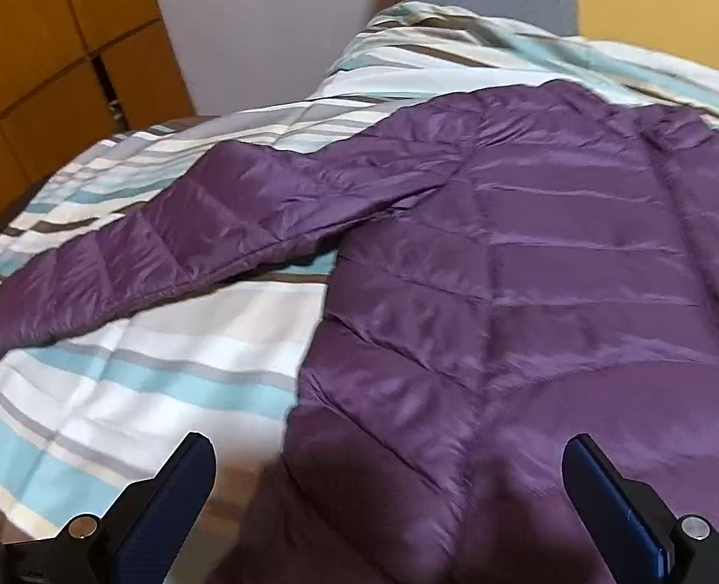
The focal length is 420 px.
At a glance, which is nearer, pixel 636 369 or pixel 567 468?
pixel 567 468

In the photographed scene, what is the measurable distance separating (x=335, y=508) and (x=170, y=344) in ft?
0.528

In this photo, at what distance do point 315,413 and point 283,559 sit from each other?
0.223 feet

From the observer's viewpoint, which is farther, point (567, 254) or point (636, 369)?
point (567, 254)

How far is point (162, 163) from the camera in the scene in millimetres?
454

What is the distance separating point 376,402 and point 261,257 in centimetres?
12.7

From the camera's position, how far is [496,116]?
322 mm

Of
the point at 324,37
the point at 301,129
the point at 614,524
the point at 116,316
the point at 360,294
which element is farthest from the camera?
the point at 324,37

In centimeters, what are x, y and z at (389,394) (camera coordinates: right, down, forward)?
(1.3, 4.4, 17.9)

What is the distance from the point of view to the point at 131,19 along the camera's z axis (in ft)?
3.499

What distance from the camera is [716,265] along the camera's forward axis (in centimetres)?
20.7

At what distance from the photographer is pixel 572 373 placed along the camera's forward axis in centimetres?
16.6

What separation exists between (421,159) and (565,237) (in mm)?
119

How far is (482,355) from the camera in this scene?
7.20 inches

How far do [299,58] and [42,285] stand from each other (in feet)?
4.030

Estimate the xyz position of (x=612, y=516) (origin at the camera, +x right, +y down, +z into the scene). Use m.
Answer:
(0.053, 0.047, 0.069)

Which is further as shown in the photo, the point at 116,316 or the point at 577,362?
the point at 116,316

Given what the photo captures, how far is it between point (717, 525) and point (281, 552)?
0.173 metres

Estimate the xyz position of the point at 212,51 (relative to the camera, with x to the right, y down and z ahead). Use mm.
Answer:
(-549, -883, 1306)

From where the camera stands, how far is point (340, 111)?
43.9 centimetres

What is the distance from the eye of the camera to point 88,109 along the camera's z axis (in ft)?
3.311

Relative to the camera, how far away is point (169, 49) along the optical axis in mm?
1288

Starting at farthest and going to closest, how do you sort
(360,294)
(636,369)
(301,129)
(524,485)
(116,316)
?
(301,129) > (116,316) > (360,294) > (636,369) > (524,485)
